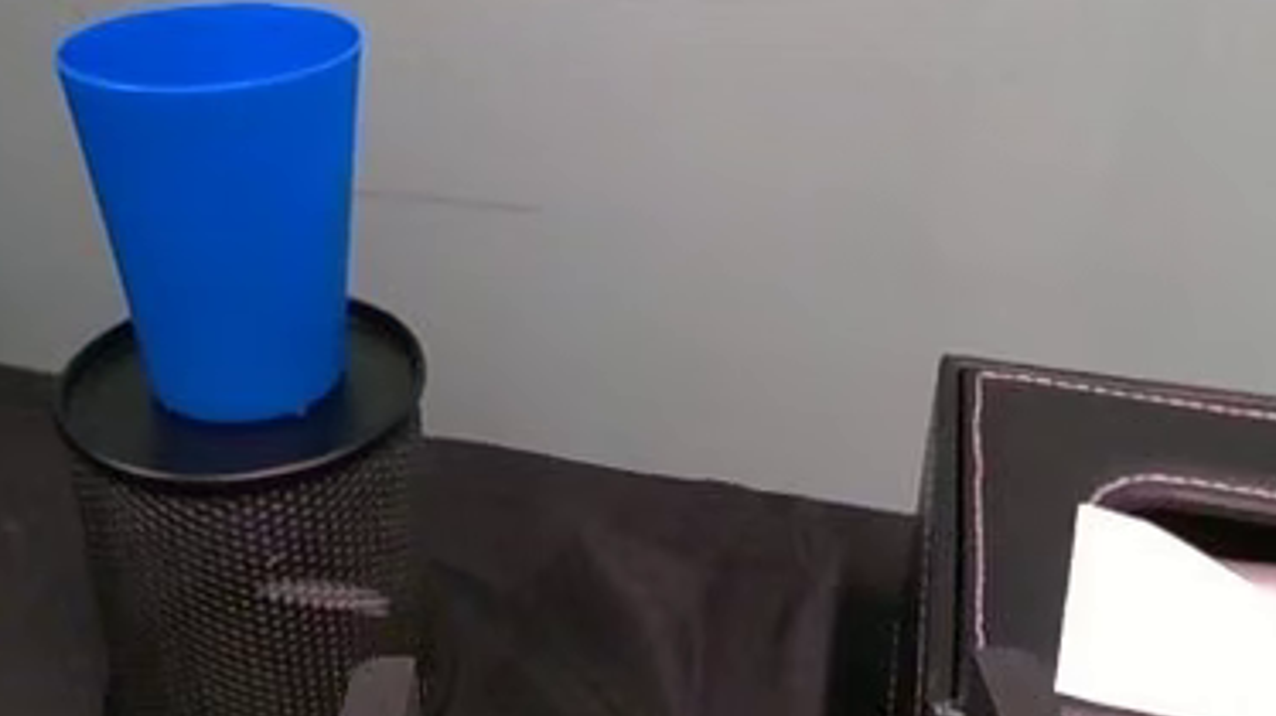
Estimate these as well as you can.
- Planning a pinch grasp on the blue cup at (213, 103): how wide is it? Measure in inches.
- That'd be about 2.0 in.
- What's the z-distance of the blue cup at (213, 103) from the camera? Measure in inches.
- About 10.1 in from the camera.
